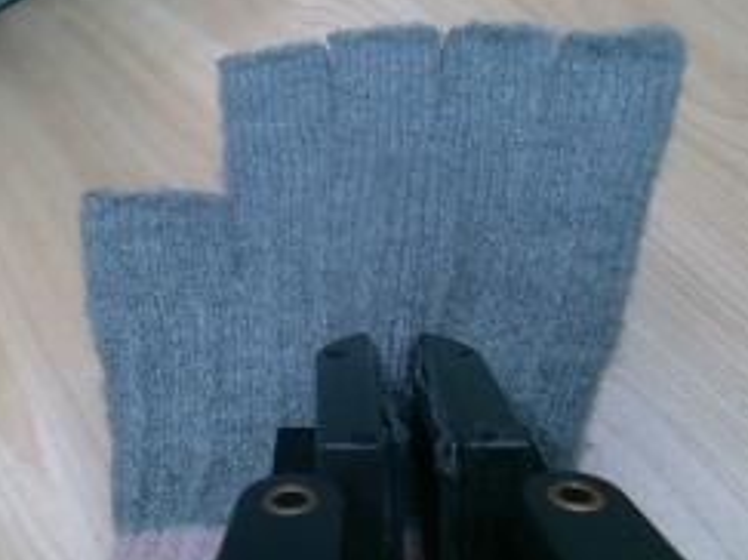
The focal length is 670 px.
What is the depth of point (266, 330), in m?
0.129
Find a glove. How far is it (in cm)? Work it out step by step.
Position in the image: (380, 207)
Edge pixels: (94, 331), (627, 281)
Span in the image = sqrt((627 - 94)**2 + (331 - 281)**2) = 535 px
Actual span ~ 10.1 cm
Distance = focal length * actual span / span in the image = 670 * 10.1 / 535 = 12.6 cm
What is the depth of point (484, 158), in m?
0.122
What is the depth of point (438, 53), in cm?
12.6
